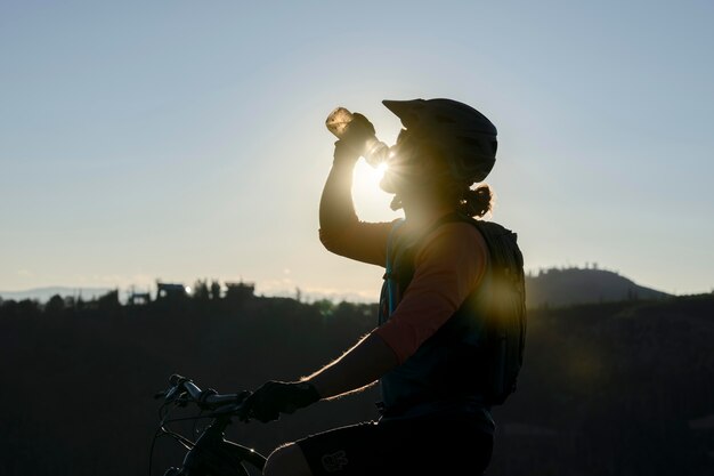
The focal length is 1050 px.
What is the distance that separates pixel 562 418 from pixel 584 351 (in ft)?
15.9

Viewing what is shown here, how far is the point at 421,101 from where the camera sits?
453 centimetres

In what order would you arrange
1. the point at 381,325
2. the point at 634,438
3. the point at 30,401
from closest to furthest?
the point at 381,325, the point at 634,438, the point at 30,401

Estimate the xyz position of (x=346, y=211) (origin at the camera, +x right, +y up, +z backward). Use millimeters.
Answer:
(-56, 135, -5426)

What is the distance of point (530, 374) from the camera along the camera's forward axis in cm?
5269

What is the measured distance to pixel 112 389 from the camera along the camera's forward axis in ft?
187

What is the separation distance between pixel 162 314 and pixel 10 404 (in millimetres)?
10687

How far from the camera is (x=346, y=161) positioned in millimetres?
5359

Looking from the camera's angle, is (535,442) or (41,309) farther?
(41,309)

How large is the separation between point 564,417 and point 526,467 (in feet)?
22.2

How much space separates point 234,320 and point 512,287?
2271 inches

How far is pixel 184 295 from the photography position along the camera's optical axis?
204 ft

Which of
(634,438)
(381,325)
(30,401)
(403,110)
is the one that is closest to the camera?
(381,325)

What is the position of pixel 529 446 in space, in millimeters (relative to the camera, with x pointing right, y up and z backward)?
(7517, -9079, -45844)

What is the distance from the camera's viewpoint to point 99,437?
5219 cm

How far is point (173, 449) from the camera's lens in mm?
43781

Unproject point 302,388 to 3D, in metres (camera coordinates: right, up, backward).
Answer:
(-0.18, -0.51, -3.59)

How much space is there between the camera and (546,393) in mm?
51469

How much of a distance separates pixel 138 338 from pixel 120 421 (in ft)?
26.6

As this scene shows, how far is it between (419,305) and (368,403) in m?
47.1

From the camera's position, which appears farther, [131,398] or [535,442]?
[131,398]

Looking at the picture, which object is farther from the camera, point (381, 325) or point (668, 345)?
point (668, 345)

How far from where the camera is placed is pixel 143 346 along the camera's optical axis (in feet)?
196
